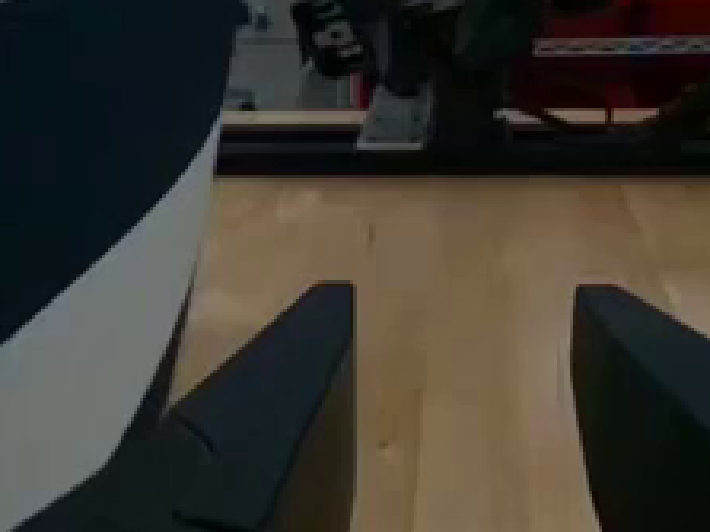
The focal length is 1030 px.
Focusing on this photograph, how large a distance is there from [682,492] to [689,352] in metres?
0.012

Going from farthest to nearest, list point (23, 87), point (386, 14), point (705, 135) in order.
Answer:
point (705, 135)
point (386, 14)
point (23, 87)

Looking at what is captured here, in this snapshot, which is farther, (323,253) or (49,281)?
(323,253)

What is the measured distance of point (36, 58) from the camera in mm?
191

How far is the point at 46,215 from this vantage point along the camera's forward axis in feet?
0.676

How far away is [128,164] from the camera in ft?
0.841

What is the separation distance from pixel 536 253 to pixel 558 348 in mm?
119

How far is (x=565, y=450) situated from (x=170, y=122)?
0.232 m

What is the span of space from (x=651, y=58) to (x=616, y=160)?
1.389 meters

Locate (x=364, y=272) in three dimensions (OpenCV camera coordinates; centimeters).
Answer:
(0.6, 0.3, 60.1)

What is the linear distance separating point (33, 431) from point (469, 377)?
0.971 feet

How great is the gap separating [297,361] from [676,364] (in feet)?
0.102

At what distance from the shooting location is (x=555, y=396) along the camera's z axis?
0.466 meters

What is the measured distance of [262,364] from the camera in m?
0.086

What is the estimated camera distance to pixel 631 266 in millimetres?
594

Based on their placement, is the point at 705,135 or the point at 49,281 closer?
the point at 49,281

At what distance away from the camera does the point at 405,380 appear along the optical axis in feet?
1.600

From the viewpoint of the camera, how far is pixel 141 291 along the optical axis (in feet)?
0.927

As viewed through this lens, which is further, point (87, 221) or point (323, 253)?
point (323, 253)

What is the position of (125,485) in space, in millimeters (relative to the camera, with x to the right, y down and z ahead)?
(-14, 14, 67)

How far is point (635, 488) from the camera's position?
0.092 metres

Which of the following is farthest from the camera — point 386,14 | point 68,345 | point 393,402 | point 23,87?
point 386,14

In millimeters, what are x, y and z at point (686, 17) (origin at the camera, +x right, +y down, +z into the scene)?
(651, -487, 1968)
